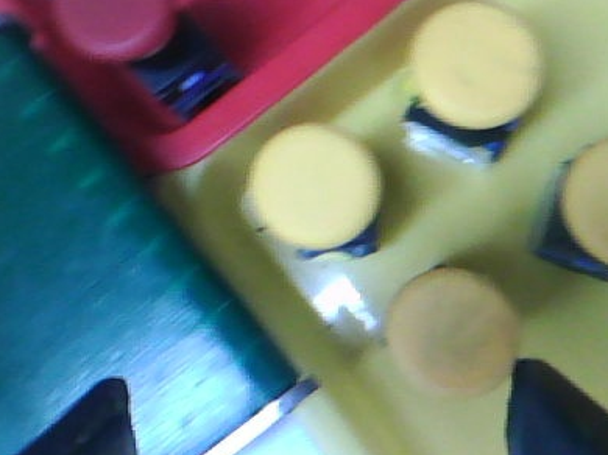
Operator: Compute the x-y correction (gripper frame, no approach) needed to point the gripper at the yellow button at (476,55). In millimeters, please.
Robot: right by 44 millimetres, up by 37 millimetres
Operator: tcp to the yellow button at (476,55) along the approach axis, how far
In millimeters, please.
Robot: 130 millimetres
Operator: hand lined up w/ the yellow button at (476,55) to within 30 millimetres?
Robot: no
